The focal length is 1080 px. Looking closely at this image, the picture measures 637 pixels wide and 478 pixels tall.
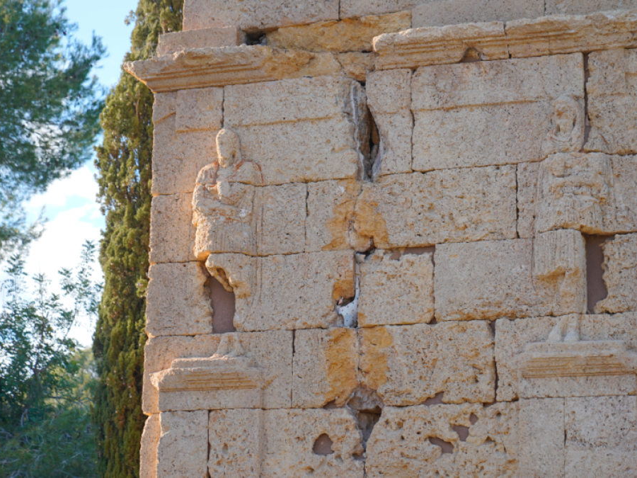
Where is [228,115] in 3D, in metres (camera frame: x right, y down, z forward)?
(-0.60, -0.82, 7.23)

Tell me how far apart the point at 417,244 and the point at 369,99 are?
102 cm

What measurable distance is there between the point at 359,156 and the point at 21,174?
8.20m

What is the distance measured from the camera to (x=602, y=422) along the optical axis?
5.97m

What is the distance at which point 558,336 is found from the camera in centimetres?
617

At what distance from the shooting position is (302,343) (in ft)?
22.0

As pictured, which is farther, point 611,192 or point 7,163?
point 7,163

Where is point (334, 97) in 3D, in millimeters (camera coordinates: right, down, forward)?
(104, -921, 7020)

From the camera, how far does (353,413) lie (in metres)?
6.61

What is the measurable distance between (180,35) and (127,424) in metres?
4.25

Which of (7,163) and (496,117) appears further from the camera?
(7,163)

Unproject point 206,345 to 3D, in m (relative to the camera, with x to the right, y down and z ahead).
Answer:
(-0.71, 0.68, 6.89)

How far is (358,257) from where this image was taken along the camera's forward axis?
6784 mm

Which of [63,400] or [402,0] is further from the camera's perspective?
[63,400]

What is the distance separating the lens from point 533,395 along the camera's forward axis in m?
6.15

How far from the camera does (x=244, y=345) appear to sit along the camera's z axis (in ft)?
22.3

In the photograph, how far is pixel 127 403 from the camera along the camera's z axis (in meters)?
10.2

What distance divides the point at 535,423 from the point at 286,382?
155 centimetres

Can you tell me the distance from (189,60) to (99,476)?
481 cm

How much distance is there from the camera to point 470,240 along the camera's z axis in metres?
6.55

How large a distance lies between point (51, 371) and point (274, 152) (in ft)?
28.0
